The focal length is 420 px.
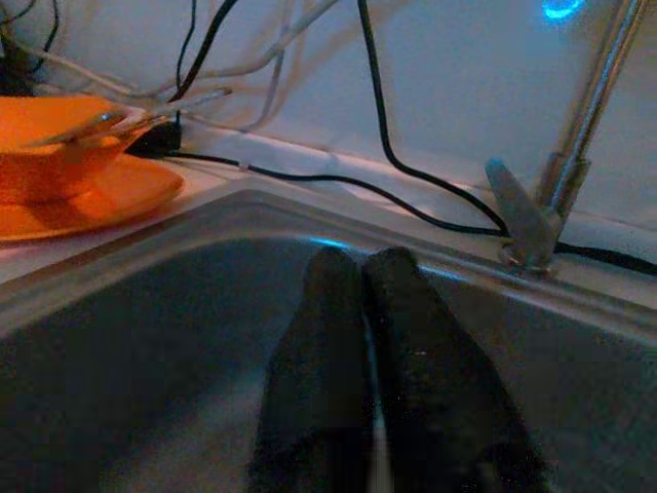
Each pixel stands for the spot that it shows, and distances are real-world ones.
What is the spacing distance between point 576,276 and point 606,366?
0.221 ft

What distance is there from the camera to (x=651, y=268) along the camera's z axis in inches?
12.31

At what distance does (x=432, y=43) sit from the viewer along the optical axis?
33.2cm

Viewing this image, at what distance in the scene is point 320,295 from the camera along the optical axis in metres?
0.074

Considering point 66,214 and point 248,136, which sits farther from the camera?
point 248,136

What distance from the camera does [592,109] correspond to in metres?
0.260

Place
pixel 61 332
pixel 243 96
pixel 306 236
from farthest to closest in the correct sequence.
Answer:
pixel 243 96 > pixel 306 236 > pixel 61 332

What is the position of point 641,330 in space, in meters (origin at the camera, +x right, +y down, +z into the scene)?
(0.198, 0.056, 0.259)

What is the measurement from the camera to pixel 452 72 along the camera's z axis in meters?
0.331

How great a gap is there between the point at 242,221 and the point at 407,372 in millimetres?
287

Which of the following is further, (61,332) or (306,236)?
(306,236)

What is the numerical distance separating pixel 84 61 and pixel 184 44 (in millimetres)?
188

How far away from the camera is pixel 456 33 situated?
12.69 inches

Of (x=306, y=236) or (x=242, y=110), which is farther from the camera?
(x=242, y=110)

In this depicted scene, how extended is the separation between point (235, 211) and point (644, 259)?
12.83 inches

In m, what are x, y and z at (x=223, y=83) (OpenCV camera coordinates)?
(-0.106, -0.160, 0.418)

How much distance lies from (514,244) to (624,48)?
0.134 meters

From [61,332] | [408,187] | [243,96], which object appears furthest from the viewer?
[243,96]

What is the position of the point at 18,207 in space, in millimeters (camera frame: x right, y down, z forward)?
(-221, -24, 294)

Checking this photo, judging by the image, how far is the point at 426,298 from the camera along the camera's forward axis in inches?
2.91

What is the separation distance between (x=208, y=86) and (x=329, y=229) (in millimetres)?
209

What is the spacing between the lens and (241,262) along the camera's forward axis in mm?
317

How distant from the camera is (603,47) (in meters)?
0.249
